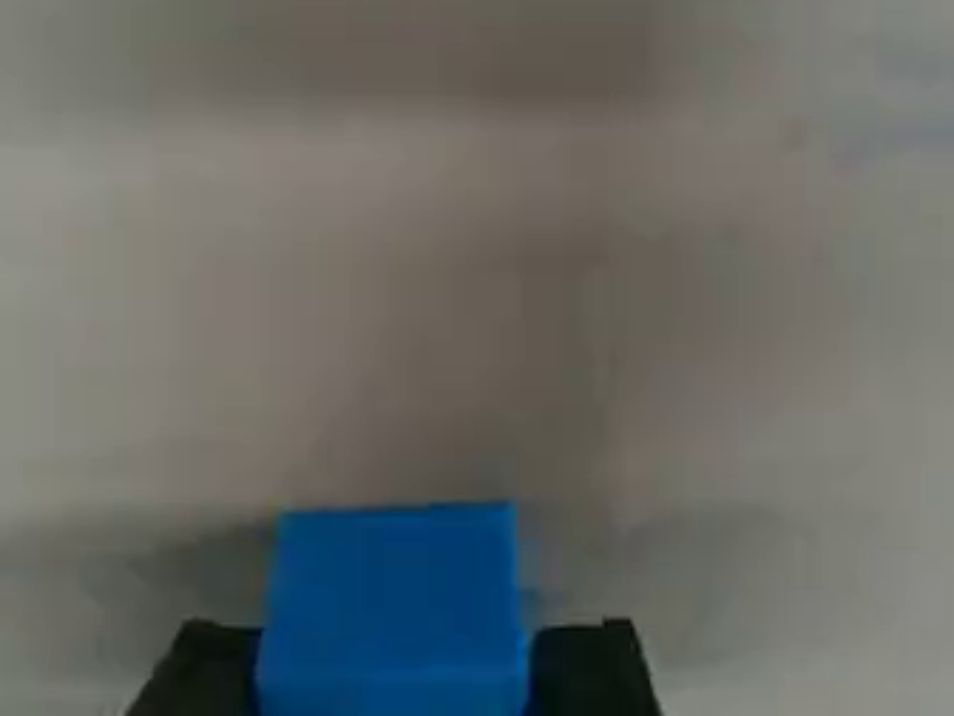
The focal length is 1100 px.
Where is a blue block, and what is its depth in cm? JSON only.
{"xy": [393, 660], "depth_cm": 13.0}
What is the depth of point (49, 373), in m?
0.155
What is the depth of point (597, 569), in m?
0.175
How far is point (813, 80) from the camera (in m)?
0.141
